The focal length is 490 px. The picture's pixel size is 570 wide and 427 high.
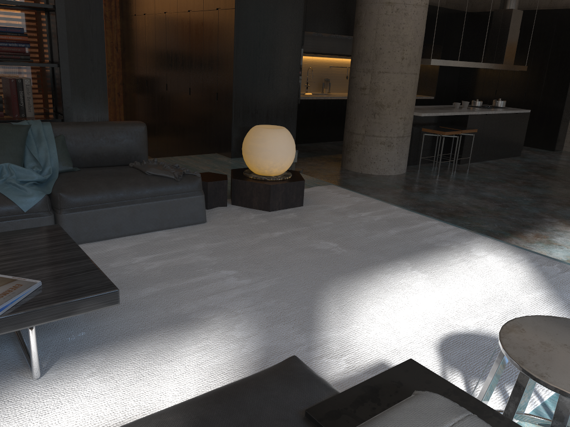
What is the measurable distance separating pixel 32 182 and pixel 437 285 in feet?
8.39

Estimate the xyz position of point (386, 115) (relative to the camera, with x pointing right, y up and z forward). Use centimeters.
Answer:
(154, 149, 750)

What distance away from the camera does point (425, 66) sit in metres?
12.5

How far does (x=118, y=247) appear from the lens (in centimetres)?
316

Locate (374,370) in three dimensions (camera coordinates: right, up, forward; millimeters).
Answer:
(375, -654, 2061)

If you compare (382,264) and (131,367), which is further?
(382,264)

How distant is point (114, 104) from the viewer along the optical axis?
8.64m

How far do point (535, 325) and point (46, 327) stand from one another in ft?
6.46

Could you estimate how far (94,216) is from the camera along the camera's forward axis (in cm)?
317

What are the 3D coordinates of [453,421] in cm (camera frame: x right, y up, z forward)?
(27, -33, 79)

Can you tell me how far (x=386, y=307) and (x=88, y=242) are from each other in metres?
1.92

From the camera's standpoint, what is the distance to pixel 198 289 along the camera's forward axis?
2.66 metres

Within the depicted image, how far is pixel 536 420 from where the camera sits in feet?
5.86

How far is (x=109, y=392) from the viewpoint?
1825 millimetres

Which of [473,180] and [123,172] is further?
[473,180]

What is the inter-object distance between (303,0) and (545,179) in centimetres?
501

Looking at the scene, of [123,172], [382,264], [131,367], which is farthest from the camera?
[123,172]

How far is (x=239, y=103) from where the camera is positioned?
5942mm

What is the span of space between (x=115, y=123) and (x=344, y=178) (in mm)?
4261

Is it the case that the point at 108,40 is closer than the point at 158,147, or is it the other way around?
the point at 158,147

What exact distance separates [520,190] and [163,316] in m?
6.46

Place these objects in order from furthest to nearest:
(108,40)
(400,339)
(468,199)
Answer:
1. (108,40)
2. (468,199)
3. (400,339)

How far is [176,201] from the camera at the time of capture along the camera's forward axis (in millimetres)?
3503
